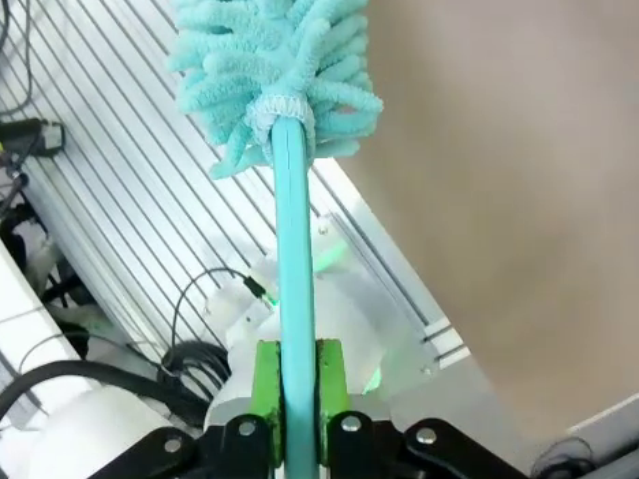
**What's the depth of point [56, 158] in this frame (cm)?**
About 66.3 cm from the camera.

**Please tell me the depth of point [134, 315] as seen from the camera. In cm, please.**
Roughly 71.7 cm.

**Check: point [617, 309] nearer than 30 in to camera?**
yep

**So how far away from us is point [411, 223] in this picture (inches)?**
Estimated at 15.5 in.

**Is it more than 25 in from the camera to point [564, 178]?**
nope

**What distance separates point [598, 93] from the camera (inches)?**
About 12.0 in from the camera.

